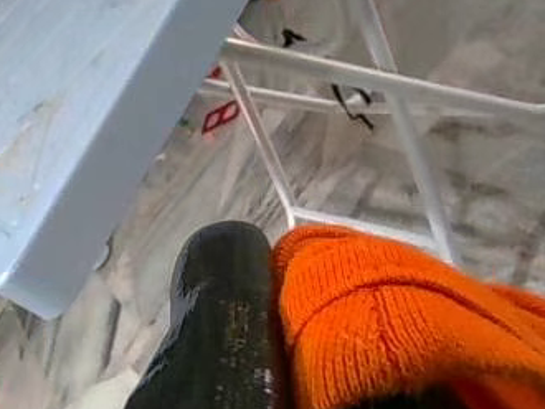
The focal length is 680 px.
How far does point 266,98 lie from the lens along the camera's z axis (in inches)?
45.31

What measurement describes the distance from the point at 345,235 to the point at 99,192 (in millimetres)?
328

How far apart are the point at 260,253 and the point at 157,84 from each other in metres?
0.337

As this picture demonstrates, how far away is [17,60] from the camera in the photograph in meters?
0.606

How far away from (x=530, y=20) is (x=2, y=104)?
0.931 metres

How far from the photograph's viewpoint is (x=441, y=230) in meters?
0.860

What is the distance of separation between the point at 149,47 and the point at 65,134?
0.078 meters

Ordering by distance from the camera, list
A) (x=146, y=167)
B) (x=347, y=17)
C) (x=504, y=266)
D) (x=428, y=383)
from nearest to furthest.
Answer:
(x=428, y=383) → (x=146, y=167) → (x=347, y=17) → (x=504, y=266)

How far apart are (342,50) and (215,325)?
0.807 meters

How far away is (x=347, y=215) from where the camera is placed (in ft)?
4.072

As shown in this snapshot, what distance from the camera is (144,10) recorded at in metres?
0.426

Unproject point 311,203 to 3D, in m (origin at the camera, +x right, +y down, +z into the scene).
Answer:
(0.075, -0.002, 1.323)

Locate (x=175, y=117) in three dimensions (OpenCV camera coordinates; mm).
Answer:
(-59, -53, 405)

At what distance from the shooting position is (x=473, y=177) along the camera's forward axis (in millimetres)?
1091

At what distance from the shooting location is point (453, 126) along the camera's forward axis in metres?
1.172

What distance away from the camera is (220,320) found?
63mm

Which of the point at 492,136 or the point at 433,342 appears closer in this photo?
the point at 433,342

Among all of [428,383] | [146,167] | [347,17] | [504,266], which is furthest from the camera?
[504,266]

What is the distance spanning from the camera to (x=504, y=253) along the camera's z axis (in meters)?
0.983

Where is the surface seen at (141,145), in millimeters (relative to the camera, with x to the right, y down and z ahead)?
(-78, -35, 395)

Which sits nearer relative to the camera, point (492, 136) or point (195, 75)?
point (195, 75)

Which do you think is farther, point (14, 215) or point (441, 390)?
point (14, 215)
